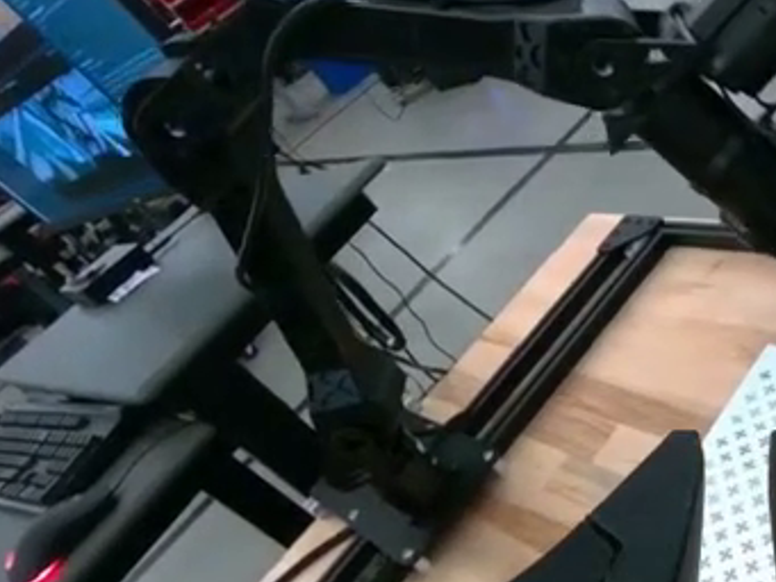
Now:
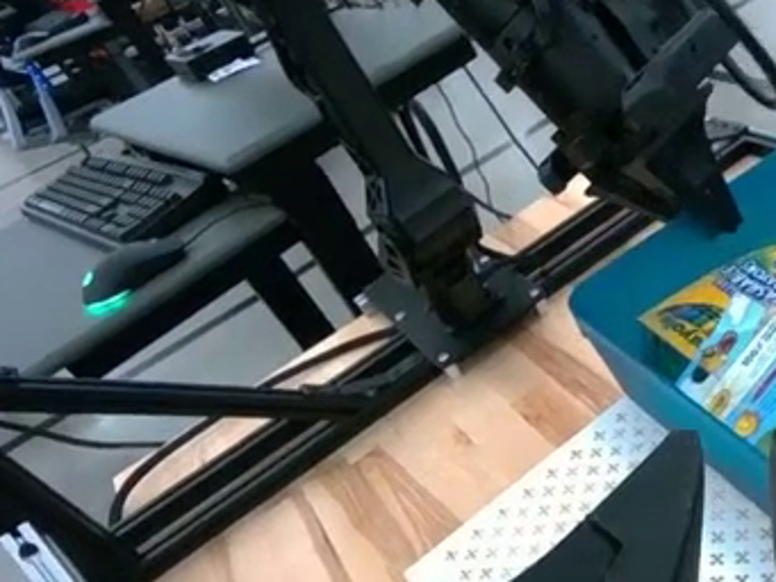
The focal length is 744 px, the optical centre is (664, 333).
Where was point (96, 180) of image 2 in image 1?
[10, 438]
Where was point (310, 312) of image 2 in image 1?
[275, 501]
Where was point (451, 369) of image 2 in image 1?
[420, 563]
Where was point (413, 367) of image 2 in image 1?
[378, 571]
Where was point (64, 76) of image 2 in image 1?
out of view
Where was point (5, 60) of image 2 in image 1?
out of view
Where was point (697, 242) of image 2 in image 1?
moved
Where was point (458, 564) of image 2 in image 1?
out of view
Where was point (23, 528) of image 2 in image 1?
out of view
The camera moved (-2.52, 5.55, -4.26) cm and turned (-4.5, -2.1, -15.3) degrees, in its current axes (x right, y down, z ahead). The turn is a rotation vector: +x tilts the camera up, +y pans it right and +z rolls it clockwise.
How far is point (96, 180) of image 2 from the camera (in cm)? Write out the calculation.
Match in image 1: (10, 438)
Lens distortion: too large to triangulate
Depth by eye: about 117.1 cm
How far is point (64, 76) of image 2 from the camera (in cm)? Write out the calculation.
Match in image 1: out of view, so can't triangulate
Depth by eye: about 323.5 cm
